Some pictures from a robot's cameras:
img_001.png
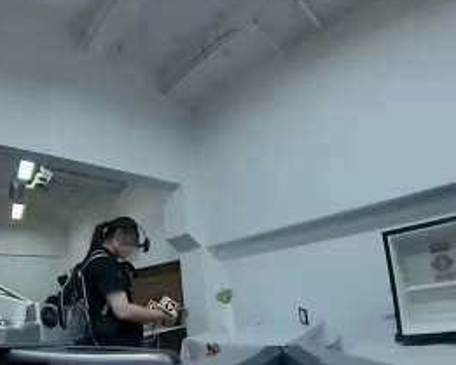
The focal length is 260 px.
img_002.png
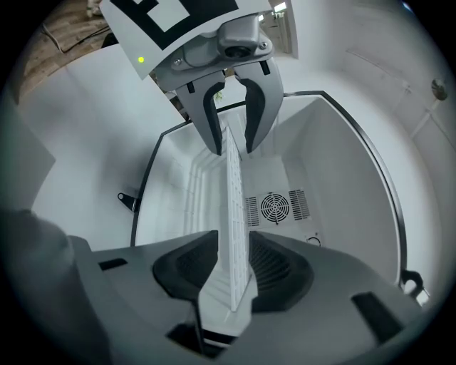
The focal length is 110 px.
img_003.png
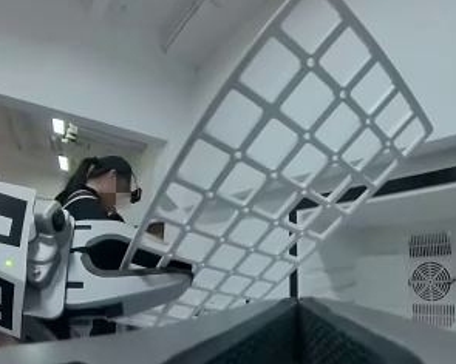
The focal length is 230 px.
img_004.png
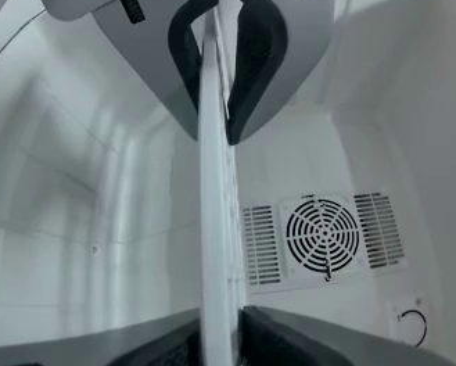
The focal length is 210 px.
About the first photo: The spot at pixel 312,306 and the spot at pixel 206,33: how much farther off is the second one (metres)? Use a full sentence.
The front-to-back separation from the spot at pixel 312,306 back to the spot at pixel 206,33 is 0.89 m.
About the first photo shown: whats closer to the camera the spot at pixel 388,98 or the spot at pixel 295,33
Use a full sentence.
Of the spot at pixel 295,33 and the spot at pixel 388,98, the one nearer the lens is the spot at pixel 388,98.
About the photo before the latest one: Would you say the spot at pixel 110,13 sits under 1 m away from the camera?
nope
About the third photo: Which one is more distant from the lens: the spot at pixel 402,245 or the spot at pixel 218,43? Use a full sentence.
From the camera's viewpoint, the farther of the spot at pixel 402,245 and the spot at pixel 218,43 is the spot at pixel 218,43.
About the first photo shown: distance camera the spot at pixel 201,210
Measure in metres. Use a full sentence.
Looking through the camera, the spot at pixel 201,210 is about 3.00 m away.
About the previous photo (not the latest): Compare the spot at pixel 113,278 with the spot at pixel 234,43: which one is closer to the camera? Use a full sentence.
Depth-wise, of the spot at pixel 113,278 and the spot at pixel 234,43, the nearer is the spot at pixel 113,278.
